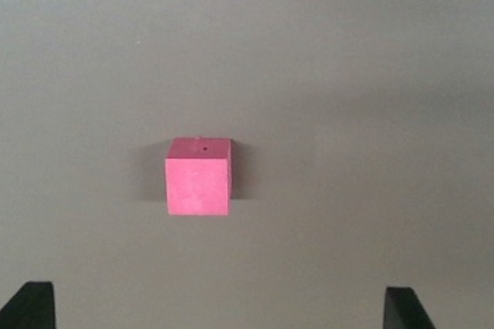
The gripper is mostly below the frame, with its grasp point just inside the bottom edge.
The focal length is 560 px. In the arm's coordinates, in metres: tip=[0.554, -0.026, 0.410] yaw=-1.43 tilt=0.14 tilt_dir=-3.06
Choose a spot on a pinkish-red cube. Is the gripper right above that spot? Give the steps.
Pinkish-red cube: at (198, 165)
Going straight down, the gripper lands at: (247, 74)
Error right in the picture ≈ -0.048 m
Error up in the picture ≈ -0.077 m
Picture right, in the arm's axes = (cos(yaw), sin(yaw)) = (cos(-1.43), sin(-1.43)) = (0.140, -0.990)
Picture up, in the arm's axes = (-sin(yaw), cos(yaw)) = (0.990, 0.140)
Move = error right × picture right + error up × picture up = -0.048 × (0.140, -0.990) + (-0.077) × (0.990, 0.140) = (-0.083, 0.037) m
Target = tip + move = (0.554, -0.026) + (-0.083, 0.037) = (0.471, 0.011) m
Distance to move = √((-0.083)² + 0.037²) = 0.091 m
Lined up (within 0.02 m)? 0.091 ≥ 0.02, so no
